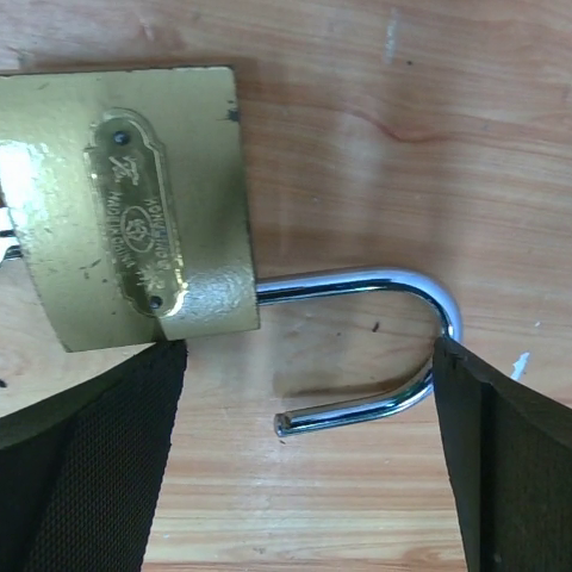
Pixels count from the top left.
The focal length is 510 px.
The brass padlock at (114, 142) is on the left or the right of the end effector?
left
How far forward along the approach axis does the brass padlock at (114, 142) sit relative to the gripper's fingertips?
approx. 0.8 centimeters
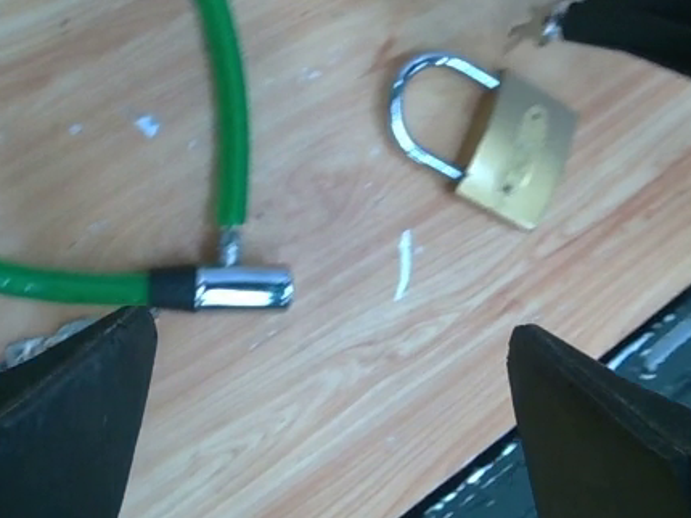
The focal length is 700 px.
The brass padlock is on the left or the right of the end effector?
right
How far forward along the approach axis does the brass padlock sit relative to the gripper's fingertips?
approx. 16.2 centimeters
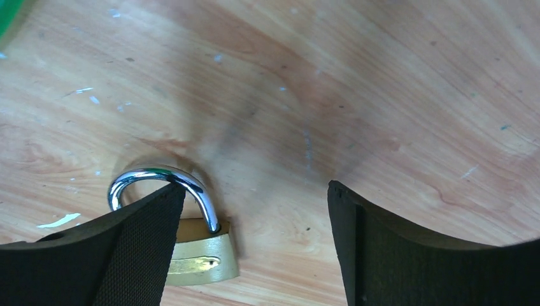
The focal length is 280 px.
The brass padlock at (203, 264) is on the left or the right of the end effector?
left
